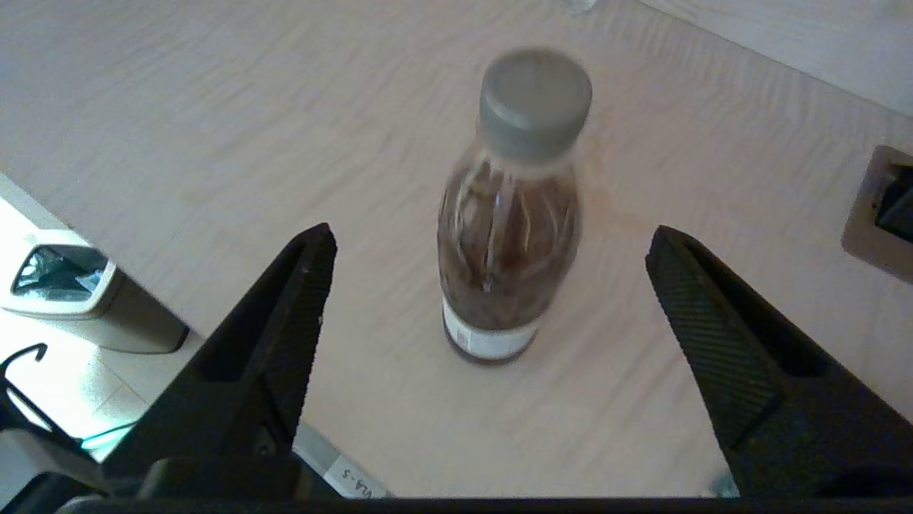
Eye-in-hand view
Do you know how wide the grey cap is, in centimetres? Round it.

3 centimetres

